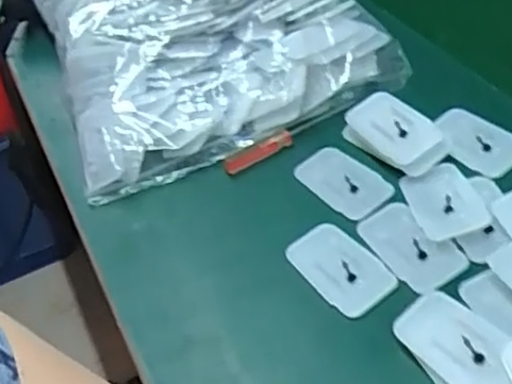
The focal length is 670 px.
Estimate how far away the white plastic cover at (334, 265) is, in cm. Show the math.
Endpoints: (305, 233), (377, 304)
True span ~ 6.6 cm
Span in pixels = sqrt((377 - 305)**2 + (304 - 233)**2) = 101 px
Depth = focal length * true span / span in pixels = 670 * 6.6 / 101 = 43.8 cm
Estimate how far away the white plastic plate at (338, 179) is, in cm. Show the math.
Endpoints: (310, 156), (377, 209)
True span ~ 6.4 cm
Span in pixels = sqrt((377 - 310)**2 + (209 - 156)**2) = 85 px
Depth = focal length * true span / span in pixels = 670 * 6.4 / 85 = 50.4 cm
